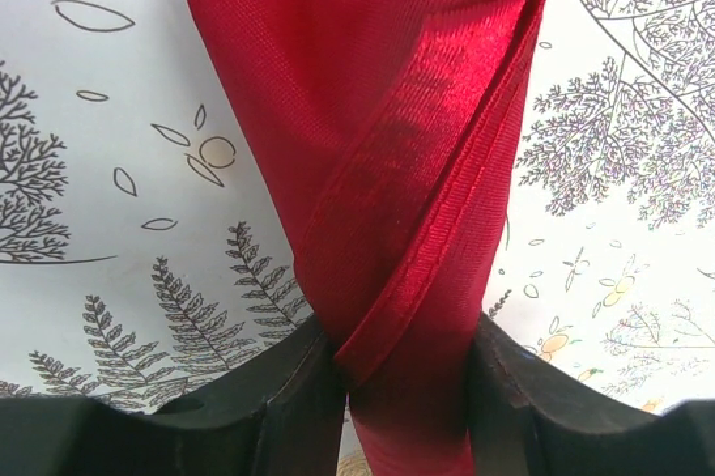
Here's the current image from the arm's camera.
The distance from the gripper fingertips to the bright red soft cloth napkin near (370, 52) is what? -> approx 0.079 metres
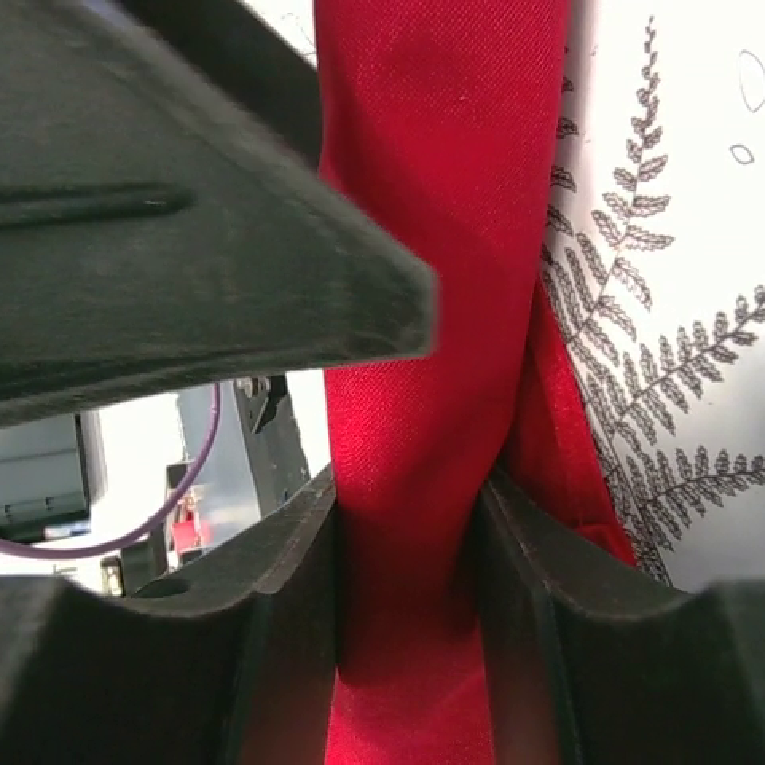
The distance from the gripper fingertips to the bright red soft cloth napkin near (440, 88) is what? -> approx 0.084 metres
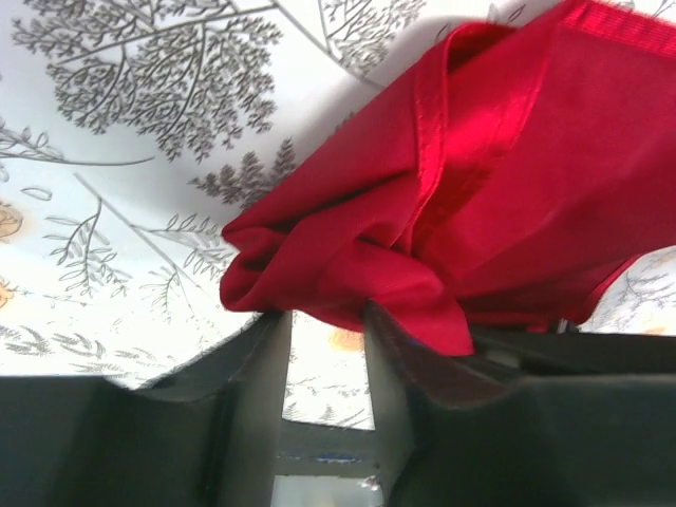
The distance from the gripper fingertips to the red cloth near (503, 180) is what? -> approx 0.079 metres
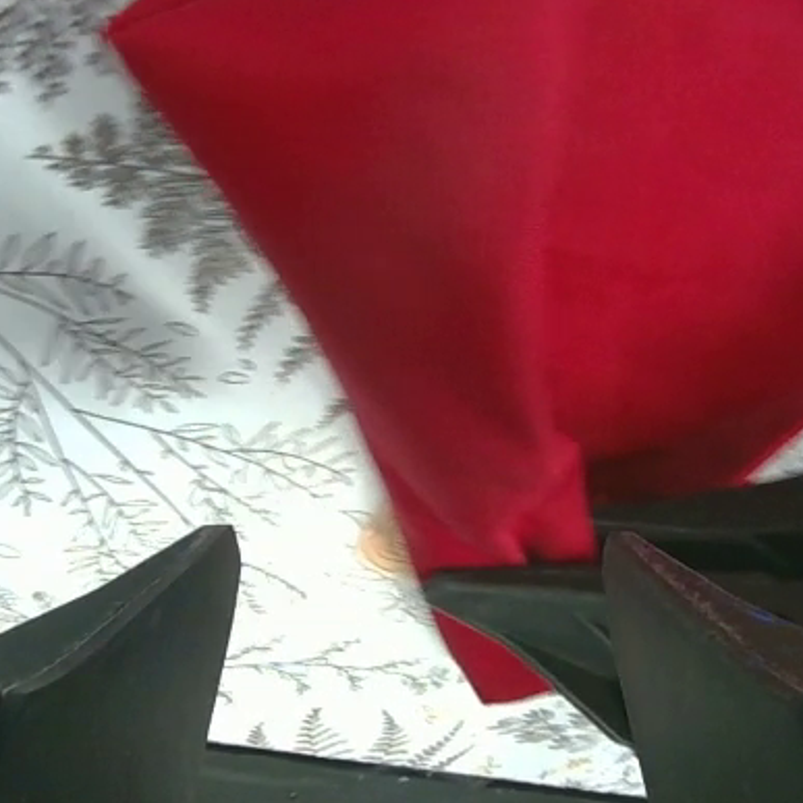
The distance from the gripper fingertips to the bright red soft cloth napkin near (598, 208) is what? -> approx 0.082 metres
